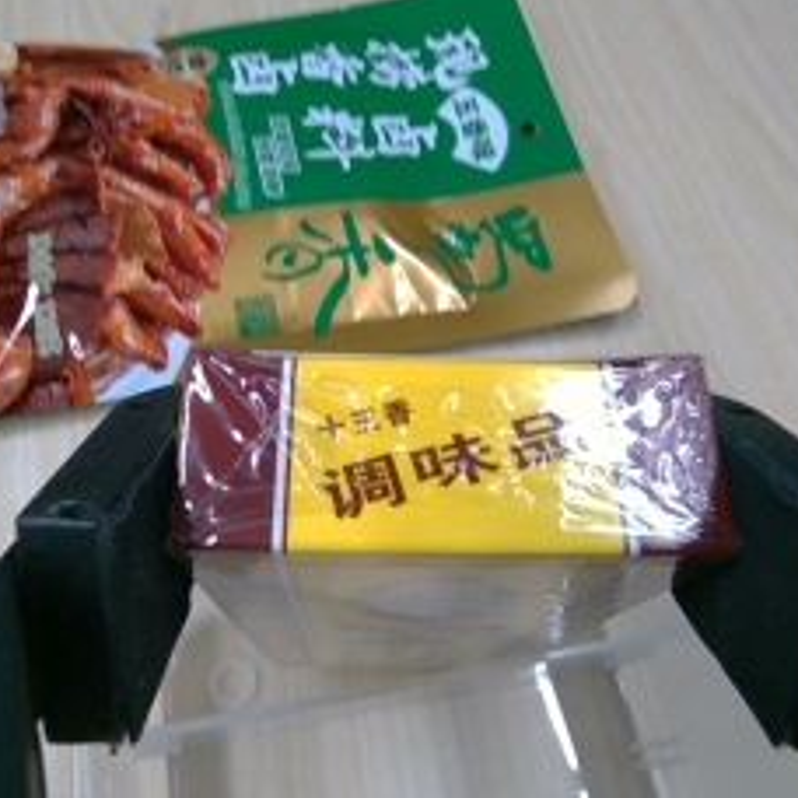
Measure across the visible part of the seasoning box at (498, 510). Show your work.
Actual span ~ 5.7 cm
Edge pixels: (180, 506), (729, 514)
Span in pixels = sqrt((729 - 180)**2 + (514 - 506)**2) = 549 px
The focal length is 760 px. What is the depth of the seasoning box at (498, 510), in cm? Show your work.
Distance = focal length * actual span / span in pixels = 760 * 5.7 / 549 = 7.9 cm
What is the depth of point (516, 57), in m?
0.302
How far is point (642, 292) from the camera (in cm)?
27.2
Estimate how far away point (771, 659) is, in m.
0.075
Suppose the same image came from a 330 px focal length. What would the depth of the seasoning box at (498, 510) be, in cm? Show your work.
Distance = focal length * actual span / span in pixels = 330 * 5.7 / 549 = 3.4 cm
